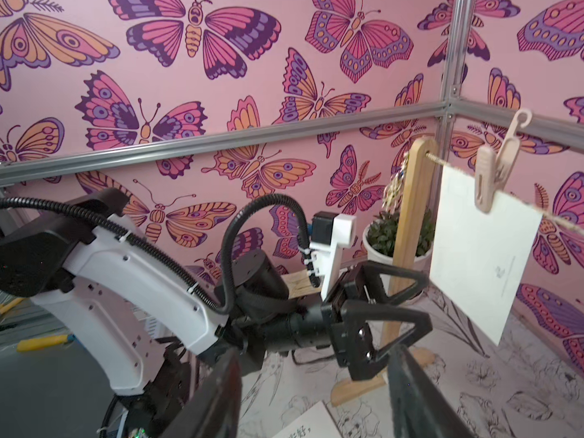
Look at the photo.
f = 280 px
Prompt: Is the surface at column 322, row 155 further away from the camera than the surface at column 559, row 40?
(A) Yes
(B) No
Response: (A)

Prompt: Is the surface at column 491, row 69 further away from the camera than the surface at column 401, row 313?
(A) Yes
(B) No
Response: (A)

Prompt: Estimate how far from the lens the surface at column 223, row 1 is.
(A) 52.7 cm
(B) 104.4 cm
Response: (A)

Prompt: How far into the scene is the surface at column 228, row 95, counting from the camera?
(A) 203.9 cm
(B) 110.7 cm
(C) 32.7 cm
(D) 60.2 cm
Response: (D)

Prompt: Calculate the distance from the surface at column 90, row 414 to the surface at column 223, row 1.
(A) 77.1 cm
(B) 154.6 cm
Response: (A)

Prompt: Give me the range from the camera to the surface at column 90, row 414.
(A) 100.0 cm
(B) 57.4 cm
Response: (B)

